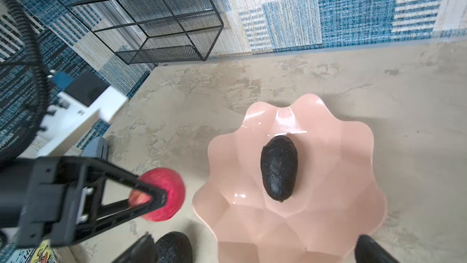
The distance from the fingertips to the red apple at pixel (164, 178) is 16 centimetres.
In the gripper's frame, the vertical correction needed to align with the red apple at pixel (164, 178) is 6 centimetres down.
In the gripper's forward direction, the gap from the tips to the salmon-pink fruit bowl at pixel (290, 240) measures 12 centimetres.
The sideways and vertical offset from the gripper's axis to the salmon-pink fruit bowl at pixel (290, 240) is 5 centimetres to the right and 15 centimetres down.
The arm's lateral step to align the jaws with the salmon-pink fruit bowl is 5 centimetres to the right.
